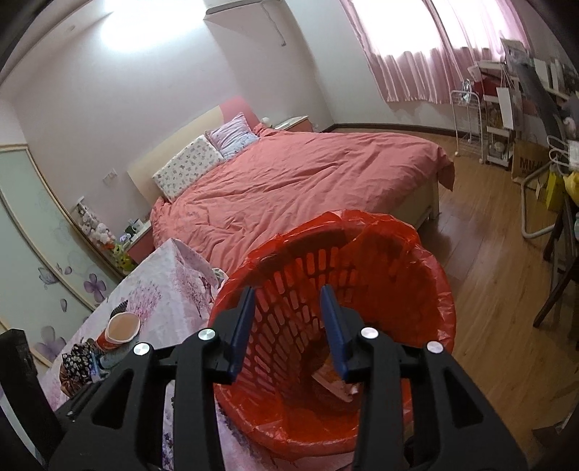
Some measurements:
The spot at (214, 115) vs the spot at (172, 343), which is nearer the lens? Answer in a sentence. Between the spot at (172, 343) and the spot at (214, 115), the nearer to the camera turns out to be the spot at (172, 343).
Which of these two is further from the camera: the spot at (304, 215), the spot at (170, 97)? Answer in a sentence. Of the spot at (304, 215) and the spot at (170, 97), the one farther from the camera is the spot at (170, 97).
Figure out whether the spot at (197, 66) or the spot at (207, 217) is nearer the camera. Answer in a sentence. Between the spot at (207, 217) and the spot at (197, 66), the one closer to the camera is the spot at (207, 217).
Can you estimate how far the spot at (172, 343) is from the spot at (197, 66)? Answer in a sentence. Measured point to point, the spot at (197, 66) and the spot at (172, 343) are 256.3 centimeters apart.
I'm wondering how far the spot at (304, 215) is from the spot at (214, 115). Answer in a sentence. The straight-line distance between the spot at (214, 115) and the spot at (304, 215) is 187.3 centimeters.
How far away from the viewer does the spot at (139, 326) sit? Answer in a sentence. The distance between the lens and the spot at (139, 326) is 28.3 centimeters.
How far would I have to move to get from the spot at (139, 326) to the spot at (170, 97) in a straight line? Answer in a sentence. The actual distance between the spot at (139, 326) and the spot at (170, 97) is close to 231.9 centimeters.
